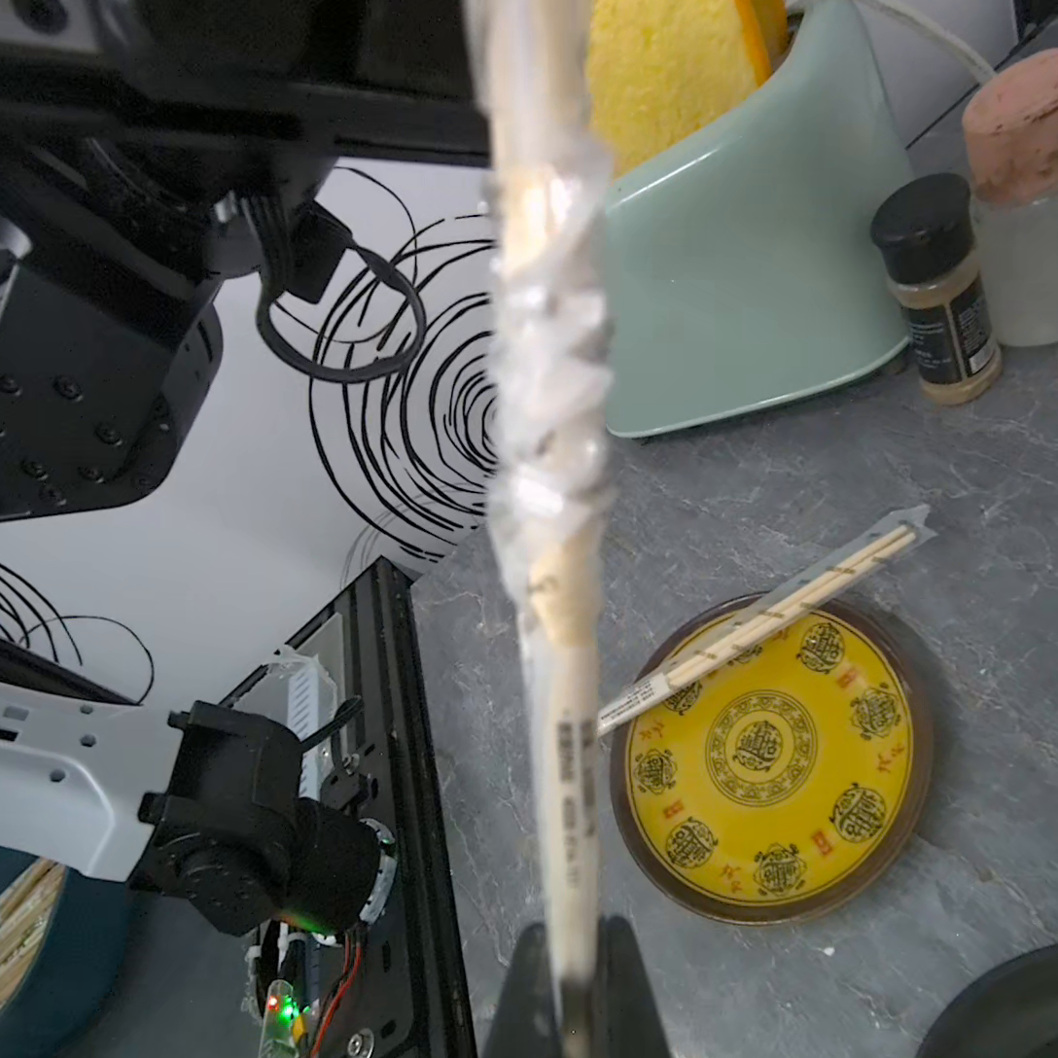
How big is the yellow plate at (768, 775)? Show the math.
Actual size ≈ 14.0 cm
Edges: (642, 866), (921, 702)
Size in pixels = √((921 − 642)² + (866 − 702)²) = 324 px
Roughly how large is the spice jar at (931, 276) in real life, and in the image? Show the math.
Actual size ≈ 10.8 cm
Edges: (914, 181), (956, 405)
Size in pixels = √((956 − 914)² + (405 − 181)²) = 228 px
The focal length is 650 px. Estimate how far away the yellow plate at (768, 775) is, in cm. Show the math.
Depth = focal length × actual size / size in pixels = 650 × 14.0 / 324 = 28.1 cm
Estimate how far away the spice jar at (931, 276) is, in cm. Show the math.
Depth = focal length × actual size / size in pixels = 650 × 10.8 / 228 = 30.8 cm
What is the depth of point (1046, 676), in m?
0.261
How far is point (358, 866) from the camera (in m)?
0.380
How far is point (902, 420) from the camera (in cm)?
37.0
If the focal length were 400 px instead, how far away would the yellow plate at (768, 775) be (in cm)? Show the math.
Depth = focal length × actual size / size in pixels = 400 × 14.0 / 324 = 17.3 cm
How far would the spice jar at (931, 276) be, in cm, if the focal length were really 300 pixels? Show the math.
Depth = focal length × actual size / size in pixels = 300 × 10.8 / 228 = 14.2 cm
